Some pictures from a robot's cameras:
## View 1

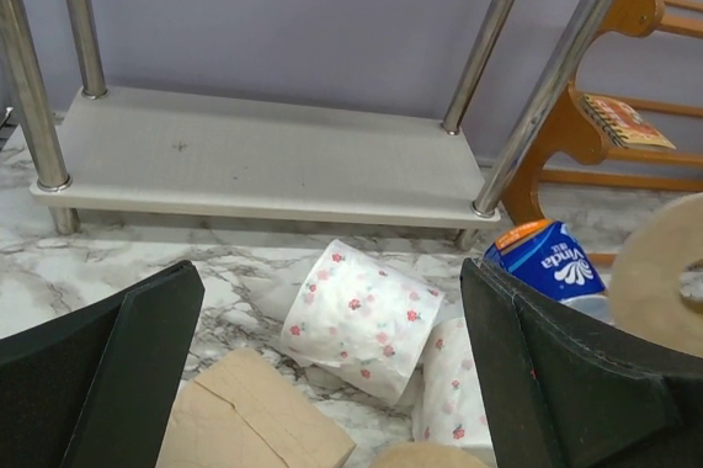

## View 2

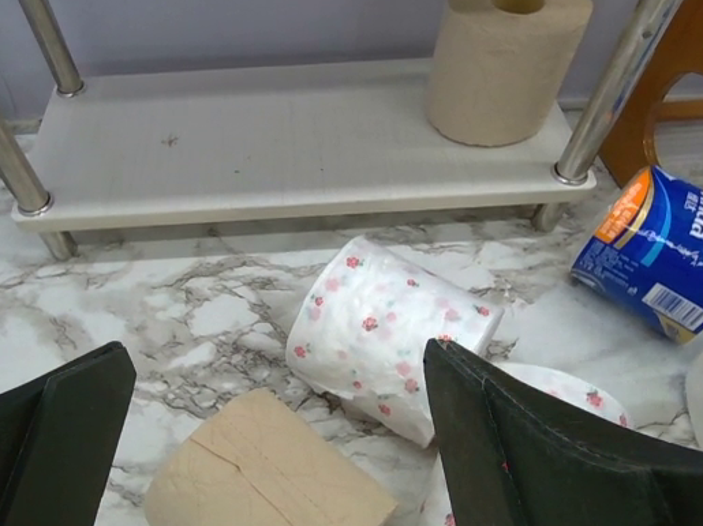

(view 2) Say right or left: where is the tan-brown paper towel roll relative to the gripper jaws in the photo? right
